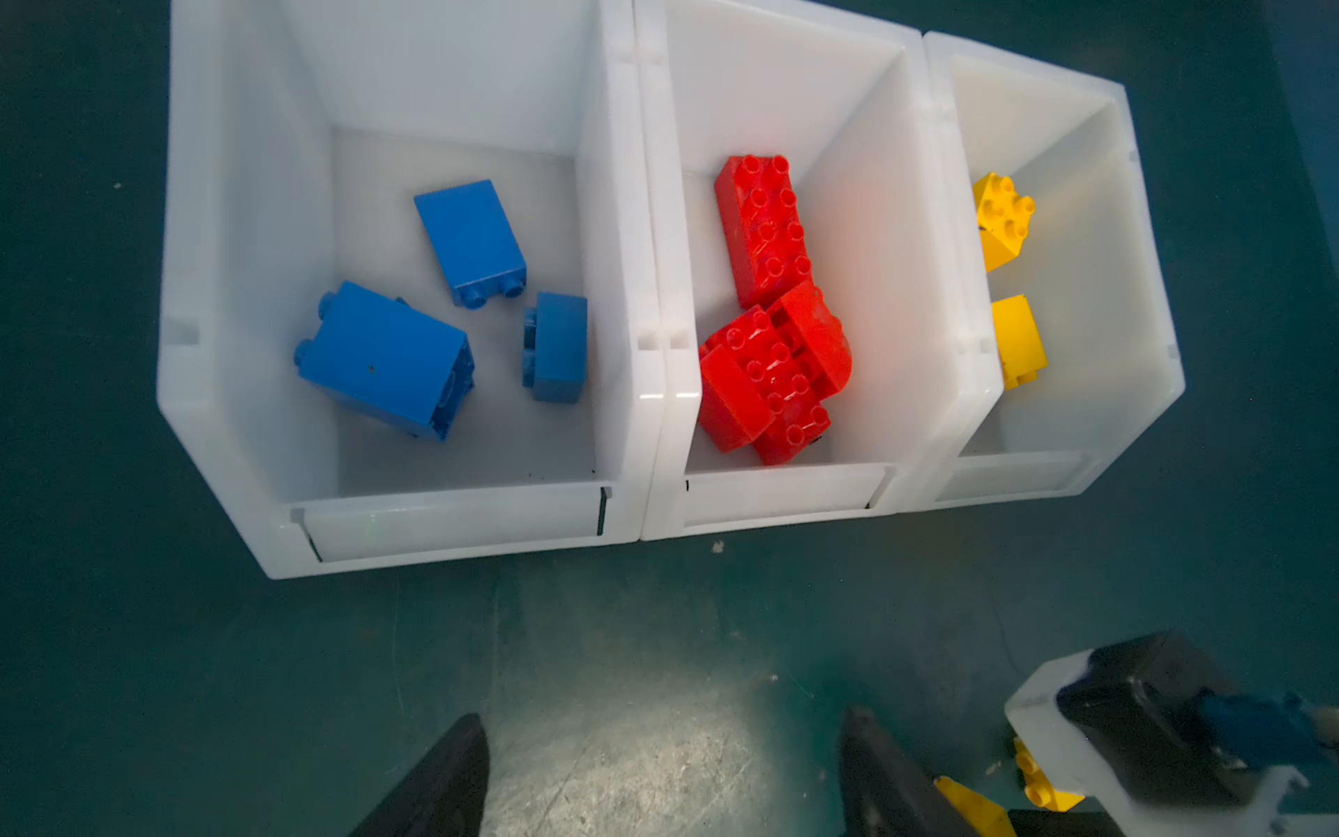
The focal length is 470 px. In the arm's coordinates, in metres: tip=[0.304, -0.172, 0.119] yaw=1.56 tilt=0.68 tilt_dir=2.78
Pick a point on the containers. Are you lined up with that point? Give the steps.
Containers: at (649, 290)
Where the gripper would land, going straight down: (588, 619)
Offset right in the picture ≈ 0.006 m
Offset up in the picture ≈ 0.101 m
Picture right, in the arm's axes = (cos(yaw), sin(yaw)) = (cos(1.56), sin(1.56)) = (0.011, 1.000)
Picture up, in the arm's axes = (-sin(yaw), cos(yaw)) = (-1.000, 0.011)
Move = offset right · picture right + offset up · picture up = 0.006 · (0.011, 1.000) + 0.101 · (-1.000, 0.011) = (-0.101, 0.007) m
Goal = tip + move = (0.304, -0.172) + (-0.101, 0.007) = (0.203, -0.165) m
Distance to move = √((-0.101)² + 0.007²) = 0.101 m
Lined up (within 0.02 m)? 0.101 ≥ 0.02, so no
